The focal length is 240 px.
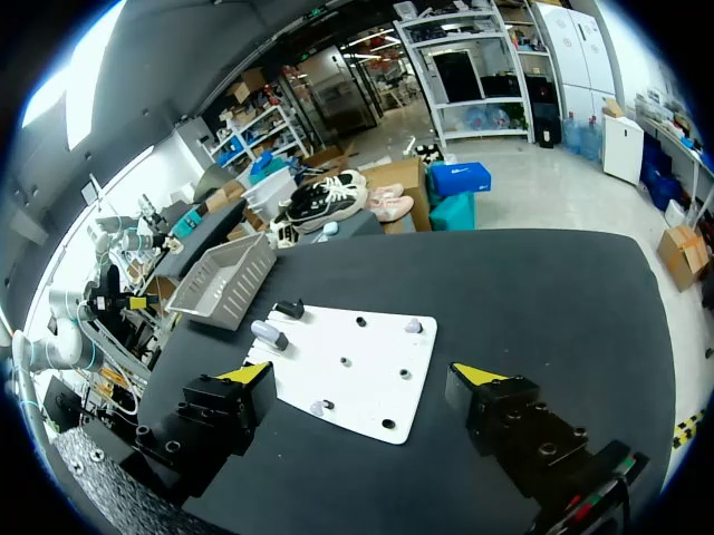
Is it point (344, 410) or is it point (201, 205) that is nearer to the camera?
point (344, 410)

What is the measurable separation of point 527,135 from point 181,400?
3631mm

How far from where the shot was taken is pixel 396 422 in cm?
21.5

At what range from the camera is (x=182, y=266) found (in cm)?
109.0

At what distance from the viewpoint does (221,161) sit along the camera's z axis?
377.9 cm

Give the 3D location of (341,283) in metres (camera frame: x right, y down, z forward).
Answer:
(-0.035, 0.006, 0.407)

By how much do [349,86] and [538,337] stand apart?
547.0 centimetres

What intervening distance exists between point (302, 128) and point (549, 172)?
10.448 feet

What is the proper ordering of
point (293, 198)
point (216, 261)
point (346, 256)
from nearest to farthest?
point (346, 256), point (216, 261), point (293, 198)

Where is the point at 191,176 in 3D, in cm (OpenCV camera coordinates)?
(-371.1, -225.1, 376.4)

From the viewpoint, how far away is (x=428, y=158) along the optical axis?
142.3 centimetres

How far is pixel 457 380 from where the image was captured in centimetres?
8.6

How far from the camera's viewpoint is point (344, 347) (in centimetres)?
30.8

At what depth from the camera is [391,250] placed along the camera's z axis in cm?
41.4

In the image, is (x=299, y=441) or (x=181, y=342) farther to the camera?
(x=181, y=342)

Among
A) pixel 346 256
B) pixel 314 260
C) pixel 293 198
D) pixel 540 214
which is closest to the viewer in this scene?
pixel 346 256

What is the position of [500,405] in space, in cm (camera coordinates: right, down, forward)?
(4.3, 3.9, 5.7)

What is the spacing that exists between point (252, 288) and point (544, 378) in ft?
1.82

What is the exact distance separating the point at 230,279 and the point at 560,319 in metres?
0.56

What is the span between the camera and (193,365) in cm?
43.1

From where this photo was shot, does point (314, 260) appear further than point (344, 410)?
Yes

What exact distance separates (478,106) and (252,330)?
10.397ft

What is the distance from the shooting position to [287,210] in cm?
80.6
